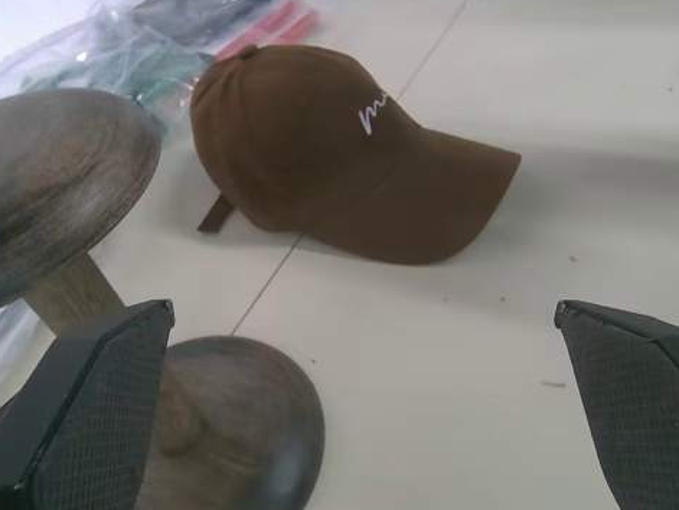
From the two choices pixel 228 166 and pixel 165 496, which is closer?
pixel 165 496

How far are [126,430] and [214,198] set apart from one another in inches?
17.39

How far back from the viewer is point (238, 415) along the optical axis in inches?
12.99

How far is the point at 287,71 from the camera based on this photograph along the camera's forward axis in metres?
0.415

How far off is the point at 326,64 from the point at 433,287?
0.585 feet

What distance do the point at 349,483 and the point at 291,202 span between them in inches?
8.29

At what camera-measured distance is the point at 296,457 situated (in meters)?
0.308

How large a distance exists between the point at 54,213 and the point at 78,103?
2.49 inches

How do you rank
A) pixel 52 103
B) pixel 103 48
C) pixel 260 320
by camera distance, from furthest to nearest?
pixel 103 48
pixel 260 320
pixel 52 103

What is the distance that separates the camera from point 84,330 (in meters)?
0.079

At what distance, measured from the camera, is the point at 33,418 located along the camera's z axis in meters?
0.062

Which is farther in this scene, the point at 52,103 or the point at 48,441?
the point at 52,103

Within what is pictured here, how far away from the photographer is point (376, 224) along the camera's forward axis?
41.2 centimetres

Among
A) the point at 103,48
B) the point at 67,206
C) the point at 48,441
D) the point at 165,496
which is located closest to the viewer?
the point at 48,441

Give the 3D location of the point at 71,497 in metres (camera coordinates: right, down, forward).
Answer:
(-0.030, 0.027, 0.062)

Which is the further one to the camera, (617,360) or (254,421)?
(254,421)

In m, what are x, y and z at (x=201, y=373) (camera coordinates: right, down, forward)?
(-0.088, 0.076, 0.358)

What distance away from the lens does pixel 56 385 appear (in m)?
0.066

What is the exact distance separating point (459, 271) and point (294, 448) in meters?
0.163

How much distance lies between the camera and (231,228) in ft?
1.555

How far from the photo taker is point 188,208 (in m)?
0.502

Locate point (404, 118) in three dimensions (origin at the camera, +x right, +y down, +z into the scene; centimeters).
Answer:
(4.8, -10.2, 43.2)
